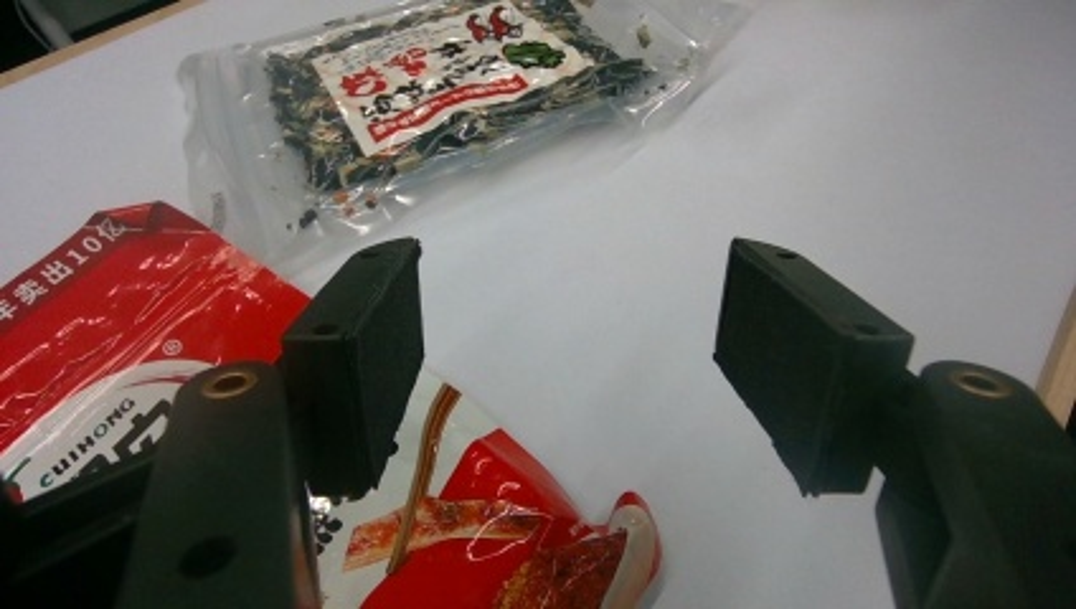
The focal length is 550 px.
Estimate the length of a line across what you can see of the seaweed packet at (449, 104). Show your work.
Actual span ≈ 29.3 cm
Edges: (190, 169), (729, 34)
Apparent span = √((729 - 190)² + (169 - 34)²) = 556 px
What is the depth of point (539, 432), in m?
0.17
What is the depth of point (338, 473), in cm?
8.2
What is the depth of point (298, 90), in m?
0.28
